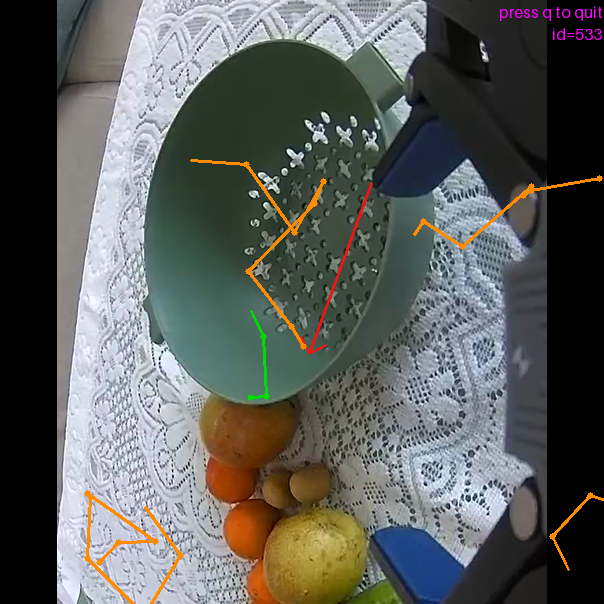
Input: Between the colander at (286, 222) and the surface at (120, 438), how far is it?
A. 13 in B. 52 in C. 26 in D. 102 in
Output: A
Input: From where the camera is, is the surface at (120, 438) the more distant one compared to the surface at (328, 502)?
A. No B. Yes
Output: B
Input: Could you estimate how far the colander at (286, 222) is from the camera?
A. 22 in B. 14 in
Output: B
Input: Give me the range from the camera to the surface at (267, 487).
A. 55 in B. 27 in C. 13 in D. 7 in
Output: C
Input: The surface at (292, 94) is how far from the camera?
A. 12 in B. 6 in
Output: A
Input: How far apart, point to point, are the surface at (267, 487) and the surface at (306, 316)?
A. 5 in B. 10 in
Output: A
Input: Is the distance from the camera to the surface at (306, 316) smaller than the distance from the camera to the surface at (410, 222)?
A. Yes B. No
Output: B
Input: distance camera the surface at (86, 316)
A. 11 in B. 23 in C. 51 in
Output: B
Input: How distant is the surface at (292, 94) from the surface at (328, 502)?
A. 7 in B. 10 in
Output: B
